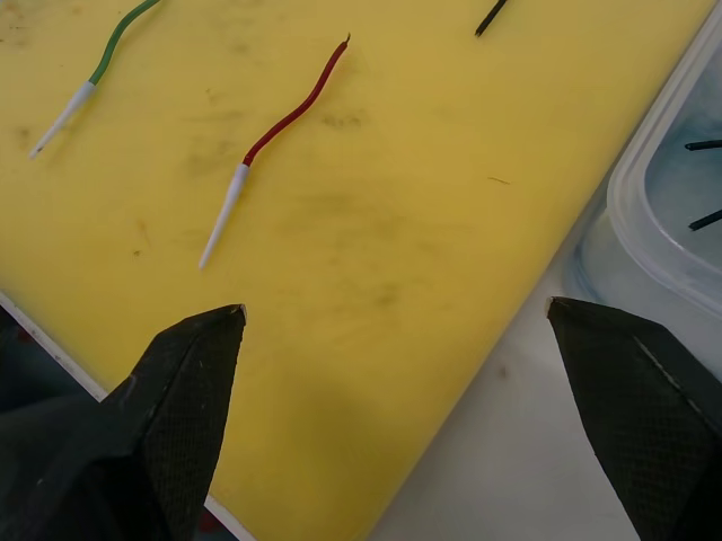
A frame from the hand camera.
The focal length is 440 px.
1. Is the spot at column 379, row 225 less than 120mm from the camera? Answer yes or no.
No
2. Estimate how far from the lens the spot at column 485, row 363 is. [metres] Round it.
Estimated at 0.14m.
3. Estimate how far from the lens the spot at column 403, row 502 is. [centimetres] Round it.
About 13cm.
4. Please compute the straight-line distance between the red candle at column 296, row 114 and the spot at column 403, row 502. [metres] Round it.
About 0.14m apart.
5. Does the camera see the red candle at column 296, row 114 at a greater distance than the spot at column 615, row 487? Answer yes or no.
Yes
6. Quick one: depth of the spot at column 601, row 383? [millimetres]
It's about 82mm away.
